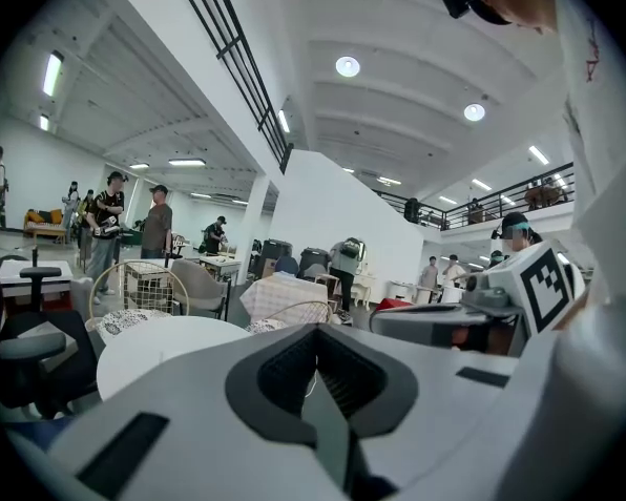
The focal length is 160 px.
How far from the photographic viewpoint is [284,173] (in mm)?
4004

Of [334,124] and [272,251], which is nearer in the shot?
[272,251]

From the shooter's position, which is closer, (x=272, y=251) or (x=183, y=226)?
(x=272, y=251)

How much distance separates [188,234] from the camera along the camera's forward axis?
5532 millimetres

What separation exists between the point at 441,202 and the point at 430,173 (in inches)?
95.20

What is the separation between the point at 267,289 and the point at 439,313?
1.321 m

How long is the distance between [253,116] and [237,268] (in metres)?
2.866

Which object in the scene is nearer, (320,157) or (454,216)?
(320,157)

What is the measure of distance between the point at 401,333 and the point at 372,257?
3.819m

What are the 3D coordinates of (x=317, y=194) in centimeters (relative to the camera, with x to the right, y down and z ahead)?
(11.6, -140.7, 385.7)

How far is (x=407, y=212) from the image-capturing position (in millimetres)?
5388

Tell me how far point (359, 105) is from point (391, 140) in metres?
1.908

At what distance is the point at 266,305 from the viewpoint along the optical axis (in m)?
1.291

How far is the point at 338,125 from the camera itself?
497.1 centimetres

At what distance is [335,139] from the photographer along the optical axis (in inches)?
226.74

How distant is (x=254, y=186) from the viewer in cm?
310.1

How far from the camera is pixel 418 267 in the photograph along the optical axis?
3.600 m

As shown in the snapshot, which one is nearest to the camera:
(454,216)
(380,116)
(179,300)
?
(179,300)

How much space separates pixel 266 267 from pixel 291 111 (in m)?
5.491

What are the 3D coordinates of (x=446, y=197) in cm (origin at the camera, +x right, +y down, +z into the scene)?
(700.6, -273.8, 656.0)

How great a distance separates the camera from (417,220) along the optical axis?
17.061 ft

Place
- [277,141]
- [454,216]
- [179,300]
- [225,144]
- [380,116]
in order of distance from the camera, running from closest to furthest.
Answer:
[179,300] → [225,144] → [277,141] → [380,116] → [454,216]

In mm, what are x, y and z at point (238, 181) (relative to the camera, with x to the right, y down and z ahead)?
(-2291, -2131, 4410)
